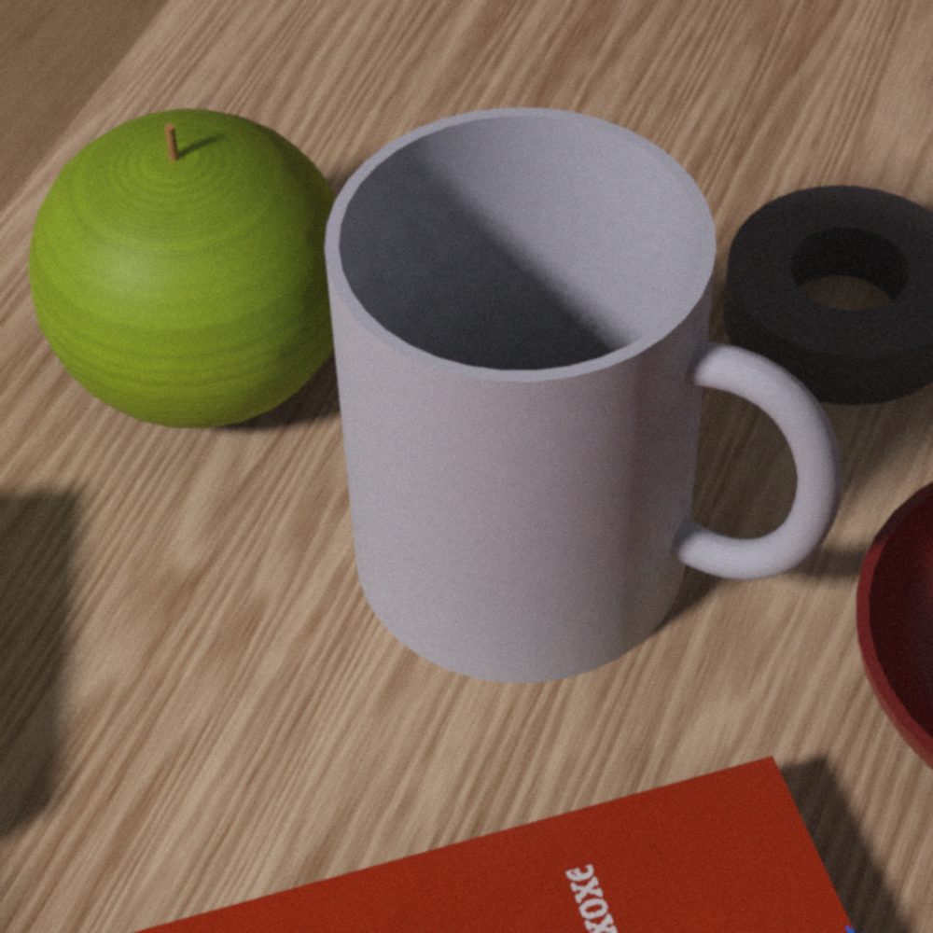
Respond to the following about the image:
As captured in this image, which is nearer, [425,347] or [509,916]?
[509,916]

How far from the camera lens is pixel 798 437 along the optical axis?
18.29 inches

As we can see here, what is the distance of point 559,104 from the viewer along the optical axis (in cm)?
66.0

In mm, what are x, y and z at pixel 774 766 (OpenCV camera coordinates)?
(70, 68, 488)

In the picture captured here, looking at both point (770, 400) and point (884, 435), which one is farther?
point (884, 435)

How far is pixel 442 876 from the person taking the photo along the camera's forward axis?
47.2 cm

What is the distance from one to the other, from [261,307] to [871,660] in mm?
170

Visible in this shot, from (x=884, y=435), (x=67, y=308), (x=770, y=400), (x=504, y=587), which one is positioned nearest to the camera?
(x=770, y=400)

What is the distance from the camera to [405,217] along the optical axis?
19.78 inches

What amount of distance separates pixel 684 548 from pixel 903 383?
100mm

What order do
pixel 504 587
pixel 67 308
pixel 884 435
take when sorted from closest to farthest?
pixel 504 587, pixel 67 308, pixel 884 435

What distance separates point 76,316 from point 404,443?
0.358ft

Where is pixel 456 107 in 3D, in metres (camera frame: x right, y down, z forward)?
(-0.003, -0.110, 0.660)

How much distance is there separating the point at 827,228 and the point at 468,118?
0.474 ft

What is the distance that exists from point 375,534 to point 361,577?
3.4 cm

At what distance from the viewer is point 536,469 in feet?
1.514

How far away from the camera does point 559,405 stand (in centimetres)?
44.6

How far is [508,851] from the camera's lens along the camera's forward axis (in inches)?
18.74

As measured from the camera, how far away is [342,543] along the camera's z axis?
1.813 ft

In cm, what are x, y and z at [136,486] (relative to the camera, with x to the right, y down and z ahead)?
(-8.7, 0.5, 56.6)

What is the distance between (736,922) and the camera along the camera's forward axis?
46.4 cm

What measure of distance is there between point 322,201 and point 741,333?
0.122 metres
